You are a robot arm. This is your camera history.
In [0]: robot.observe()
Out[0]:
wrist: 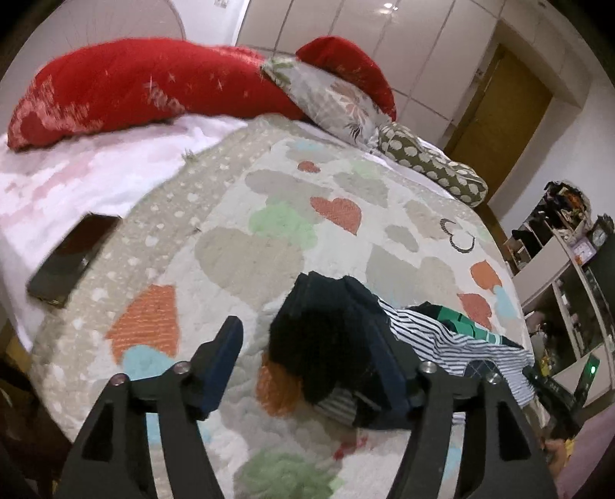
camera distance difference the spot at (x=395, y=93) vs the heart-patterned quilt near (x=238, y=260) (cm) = 132.8
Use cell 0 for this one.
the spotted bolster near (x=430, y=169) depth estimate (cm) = 64.1
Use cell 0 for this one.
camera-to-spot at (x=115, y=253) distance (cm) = 20.5
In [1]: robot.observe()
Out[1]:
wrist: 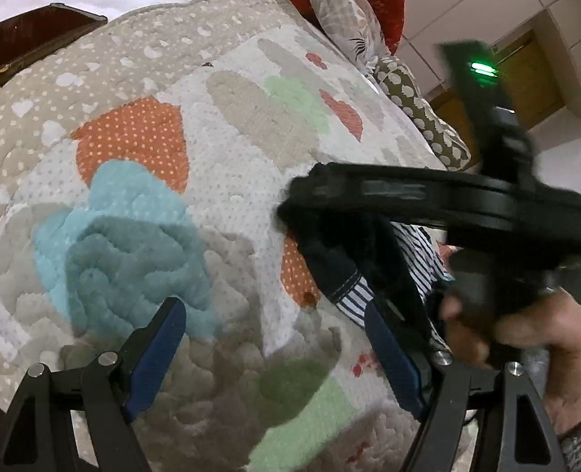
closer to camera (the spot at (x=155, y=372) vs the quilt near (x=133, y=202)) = spot at (x=155, y=372)
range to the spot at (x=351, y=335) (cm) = 19.1
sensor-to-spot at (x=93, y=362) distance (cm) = 6.3
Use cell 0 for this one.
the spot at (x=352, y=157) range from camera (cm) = 55.1
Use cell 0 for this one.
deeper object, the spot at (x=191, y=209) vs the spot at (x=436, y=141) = spot at (x=436, y=141)
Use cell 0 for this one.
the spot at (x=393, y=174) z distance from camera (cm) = 58.0
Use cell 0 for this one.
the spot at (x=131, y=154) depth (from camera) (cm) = 34.3
